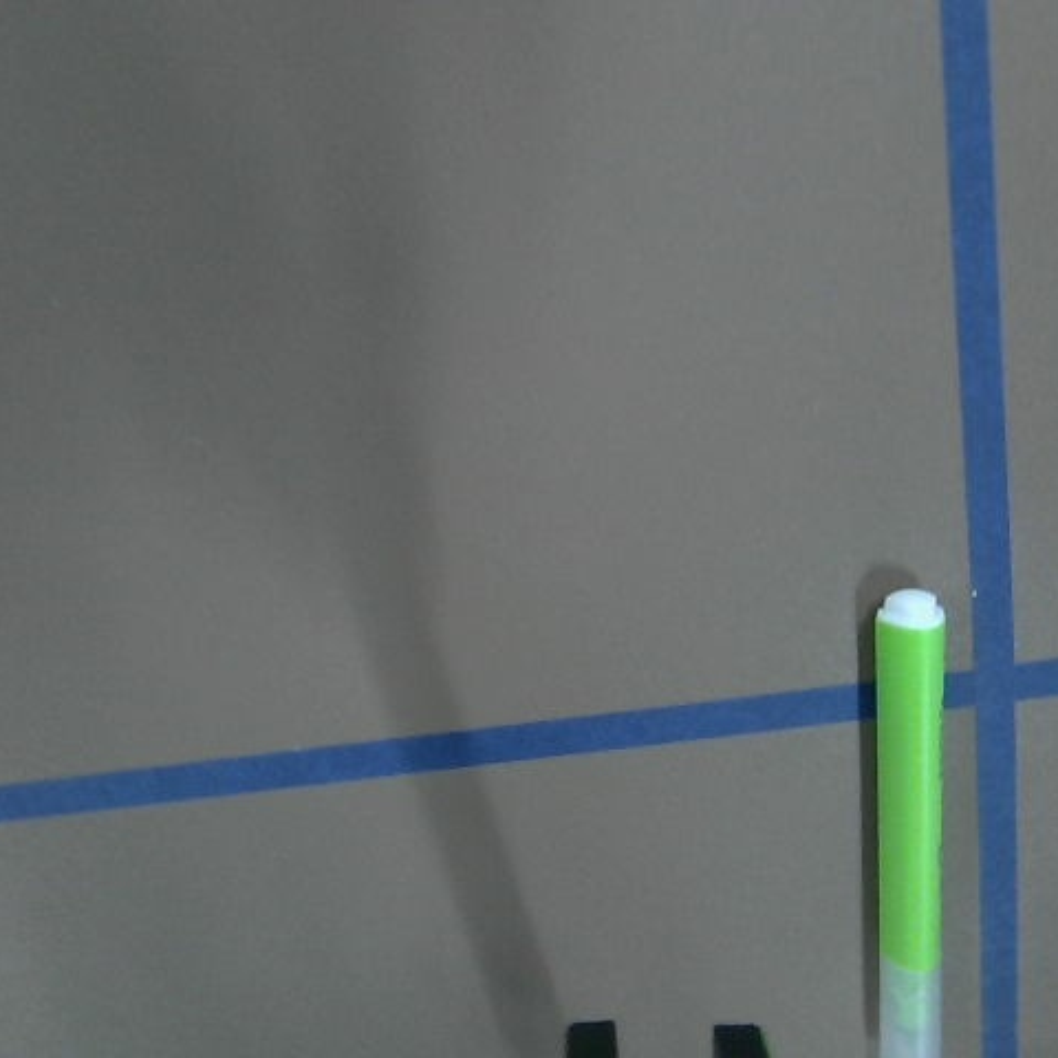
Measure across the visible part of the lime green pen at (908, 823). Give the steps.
Real span: about 1.5 cm
Opposite edges: (878, 823), (940, 823)
Apparent span = 940 - 878 = 62 px
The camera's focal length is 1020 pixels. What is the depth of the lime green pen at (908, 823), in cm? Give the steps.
Depth = focal length * real span / apparent span = 1020 * 1.5 / 62 = 24.7 cm
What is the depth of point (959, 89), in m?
0.218
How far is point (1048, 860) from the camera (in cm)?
26.7
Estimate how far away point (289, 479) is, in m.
0.237
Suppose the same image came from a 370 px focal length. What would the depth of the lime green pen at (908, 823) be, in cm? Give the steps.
Depth = focal length * real span / apparent span = 370 * 1.5 / 62 = 9.0 cm
